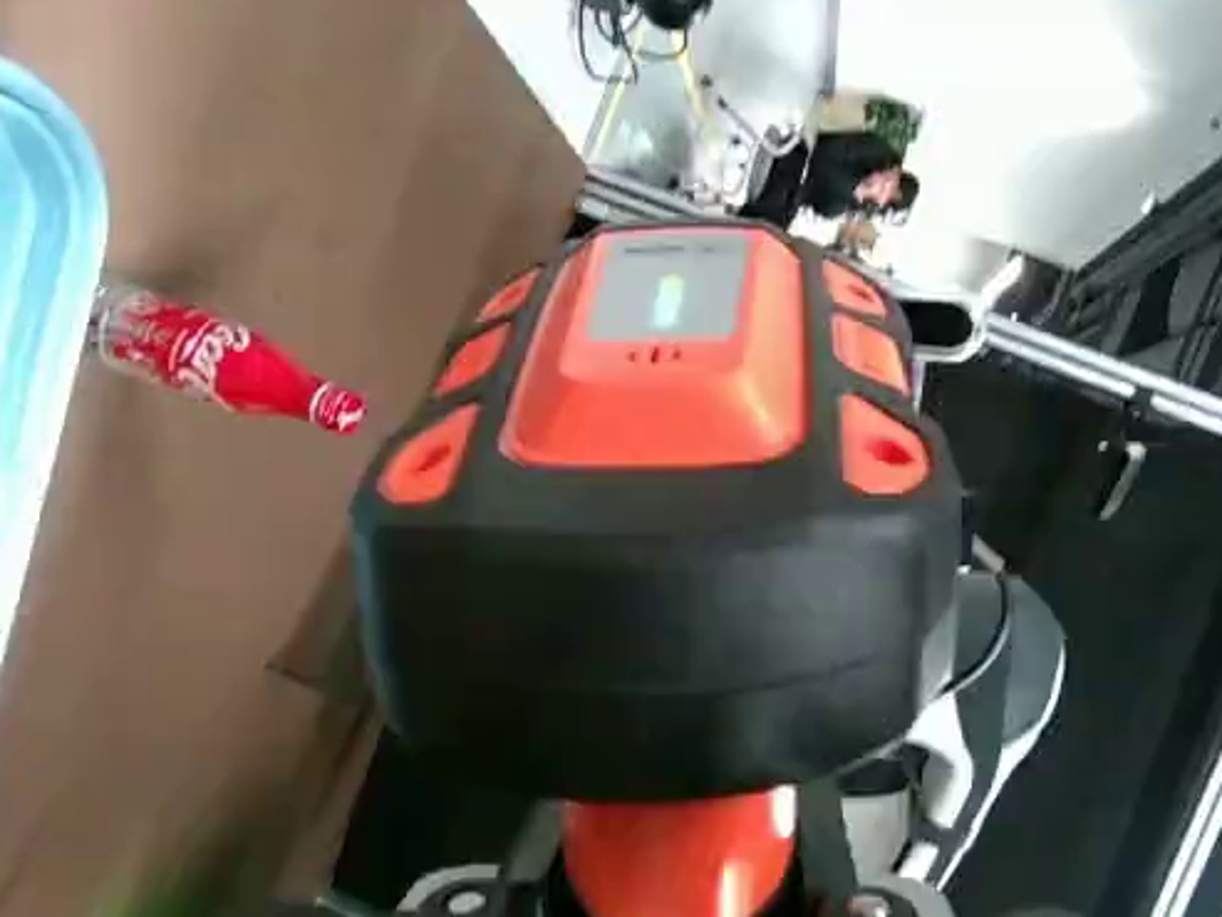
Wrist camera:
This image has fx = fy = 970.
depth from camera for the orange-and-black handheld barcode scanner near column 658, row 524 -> Roughly 0.090 metres
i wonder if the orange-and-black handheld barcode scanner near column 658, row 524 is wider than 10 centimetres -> No
